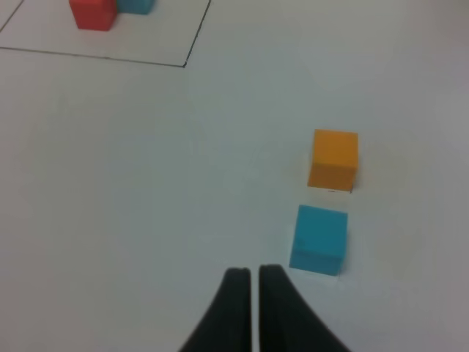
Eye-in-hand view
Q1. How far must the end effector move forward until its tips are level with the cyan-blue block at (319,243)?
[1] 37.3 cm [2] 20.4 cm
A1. 2

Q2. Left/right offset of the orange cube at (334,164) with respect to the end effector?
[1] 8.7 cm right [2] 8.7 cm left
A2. 1

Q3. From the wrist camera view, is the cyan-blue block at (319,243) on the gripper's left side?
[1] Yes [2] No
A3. 2

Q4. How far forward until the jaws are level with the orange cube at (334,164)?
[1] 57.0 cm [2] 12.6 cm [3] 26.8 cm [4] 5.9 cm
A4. 3

